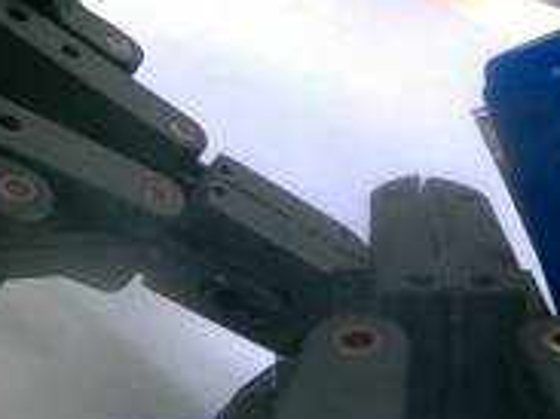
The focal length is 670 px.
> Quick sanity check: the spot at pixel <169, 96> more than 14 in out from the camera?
No.
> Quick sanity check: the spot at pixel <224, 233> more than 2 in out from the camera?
Yes.
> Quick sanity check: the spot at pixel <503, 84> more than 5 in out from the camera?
No.
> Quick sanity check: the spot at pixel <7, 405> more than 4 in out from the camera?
Yes.
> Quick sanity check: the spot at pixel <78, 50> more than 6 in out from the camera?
No.
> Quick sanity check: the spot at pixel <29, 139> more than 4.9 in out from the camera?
No.
